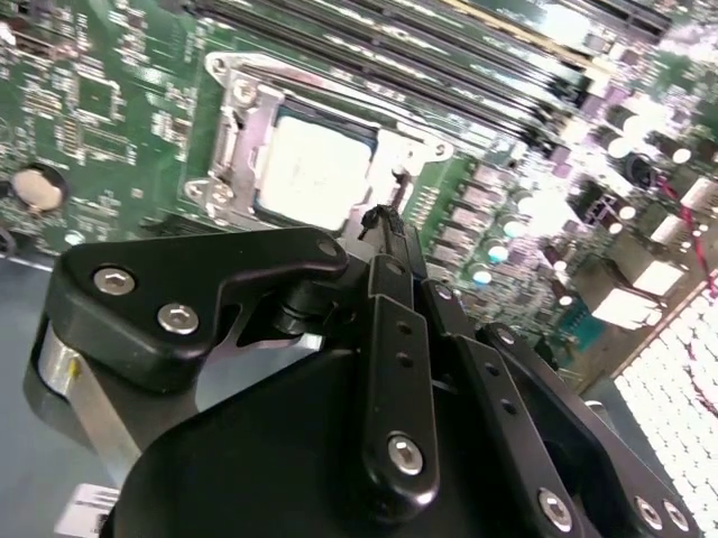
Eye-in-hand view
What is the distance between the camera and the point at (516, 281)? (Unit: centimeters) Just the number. 22.7
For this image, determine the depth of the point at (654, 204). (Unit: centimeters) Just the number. 19.9
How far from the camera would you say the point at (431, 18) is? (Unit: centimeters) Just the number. 15.9
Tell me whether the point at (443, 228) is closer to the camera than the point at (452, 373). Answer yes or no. No.
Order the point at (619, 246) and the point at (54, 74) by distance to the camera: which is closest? point at (54, 74)
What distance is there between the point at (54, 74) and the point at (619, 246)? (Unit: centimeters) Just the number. 25.5
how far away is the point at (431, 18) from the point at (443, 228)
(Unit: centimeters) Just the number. 8.6
